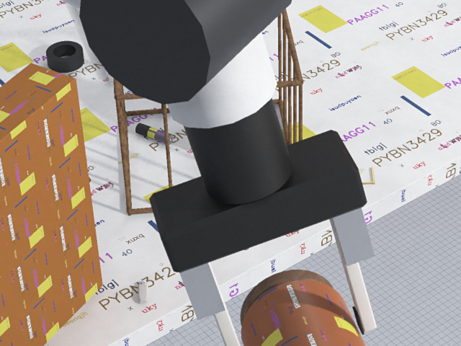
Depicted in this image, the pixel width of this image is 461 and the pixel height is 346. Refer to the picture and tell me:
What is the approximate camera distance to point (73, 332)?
1430 millimetres

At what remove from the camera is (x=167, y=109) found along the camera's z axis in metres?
1.727

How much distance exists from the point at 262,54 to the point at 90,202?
656 mm

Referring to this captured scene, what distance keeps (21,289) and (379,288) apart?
1.483 metres

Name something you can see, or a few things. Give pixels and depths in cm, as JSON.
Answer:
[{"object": "plug", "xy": [142, 292], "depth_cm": 146.5}]

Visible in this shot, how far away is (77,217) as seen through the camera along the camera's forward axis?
139.0 cm

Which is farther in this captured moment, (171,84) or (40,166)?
(40,166)

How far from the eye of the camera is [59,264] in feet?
4.558

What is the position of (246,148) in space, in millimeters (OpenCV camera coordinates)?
(10, -15, 794)

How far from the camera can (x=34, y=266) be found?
134.8 centimetres

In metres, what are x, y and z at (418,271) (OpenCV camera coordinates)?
(0.395, 0.206, 2.761)

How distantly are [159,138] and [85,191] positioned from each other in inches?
11.91

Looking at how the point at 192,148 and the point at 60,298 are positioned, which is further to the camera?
the point at 60,298

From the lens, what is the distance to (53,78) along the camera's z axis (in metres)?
1.304

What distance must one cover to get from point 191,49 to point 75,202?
68.0 cm

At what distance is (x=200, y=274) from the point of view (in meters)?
0.856

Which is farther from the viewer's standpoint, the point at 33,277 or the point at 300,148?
the point at 33,277

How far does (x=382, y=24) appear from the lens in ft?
6.168
